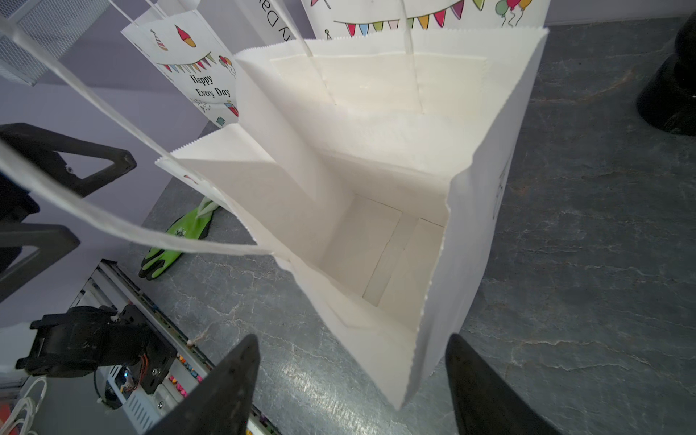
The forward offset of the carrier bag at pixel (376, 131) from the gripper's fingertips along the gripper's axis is 154 millimeters.
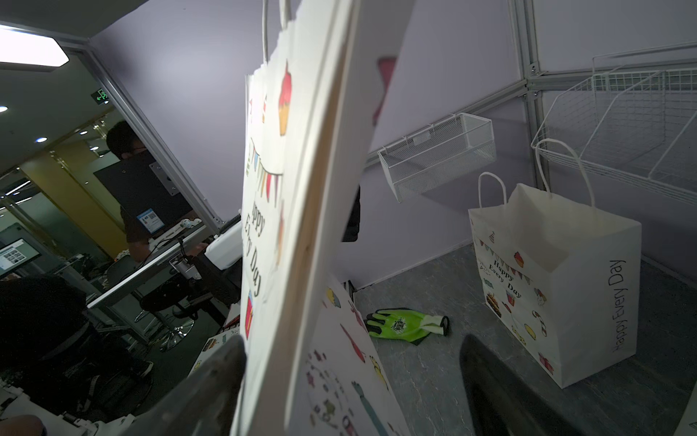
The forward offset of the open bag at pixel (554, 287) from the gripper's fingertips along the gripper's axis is 202 millimeters.
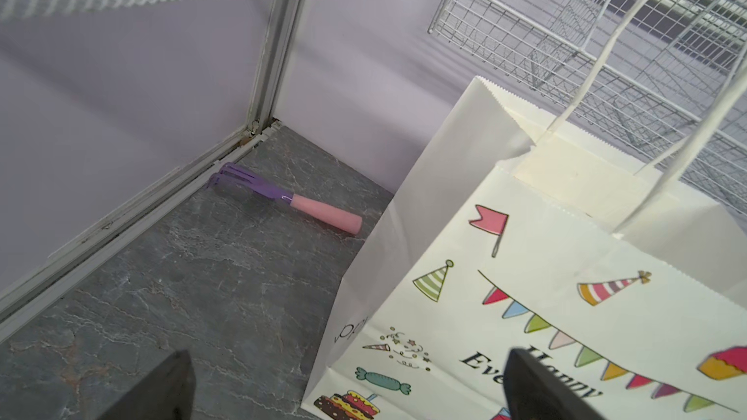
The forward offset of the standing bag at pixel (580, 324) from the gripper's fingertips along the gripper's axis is 58 millimeters.
